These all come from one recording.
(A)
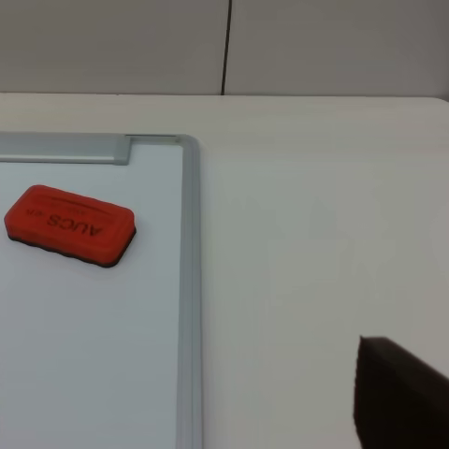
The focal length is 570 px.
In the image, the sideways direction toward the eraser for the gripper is left.
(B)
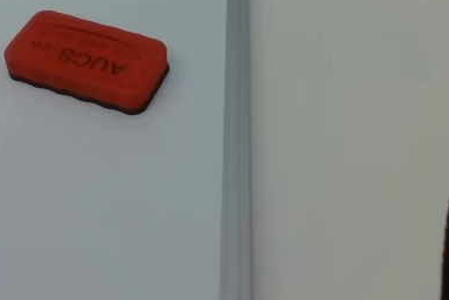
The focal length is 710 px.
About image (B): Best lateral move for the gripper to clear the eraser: right.
